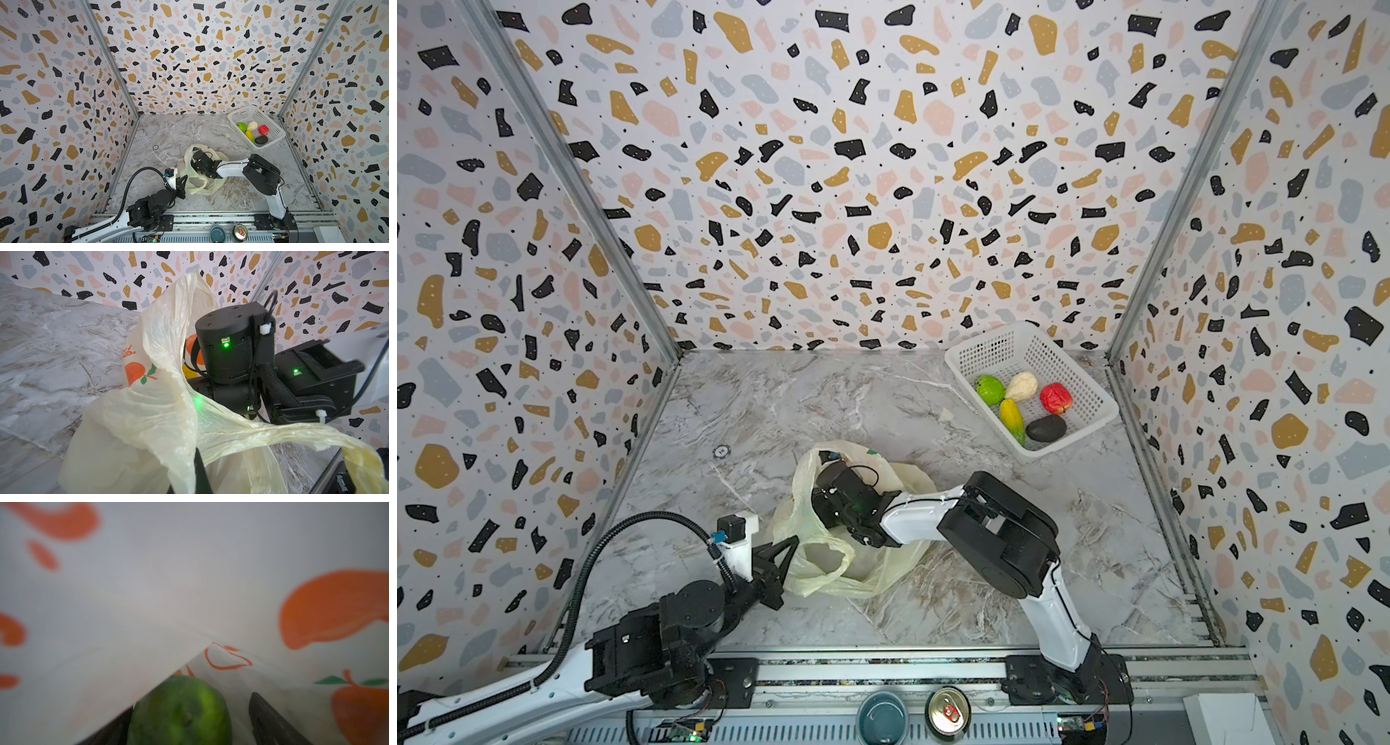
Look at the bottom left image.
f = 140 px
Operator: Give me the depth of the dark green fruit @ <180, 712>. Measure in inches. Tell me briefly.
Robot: The camera sees the dark green fruit @ <180, 712> at a depth of 2.9 in.
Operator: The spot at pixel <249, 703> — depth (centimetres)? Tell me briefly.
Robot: The range from the camera to the spot at pixel <249, 703> is 9.4 cm.
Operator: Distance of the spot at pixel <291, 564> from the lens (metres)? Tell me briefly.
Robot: The distance between the lens and the spot at pixel <291, 564> is 0.118 m.
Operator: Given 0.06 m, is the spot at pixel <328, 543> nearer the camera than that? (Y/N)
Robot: N
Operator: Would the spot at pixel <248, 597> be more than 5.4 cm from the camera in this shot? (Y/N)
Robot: Y
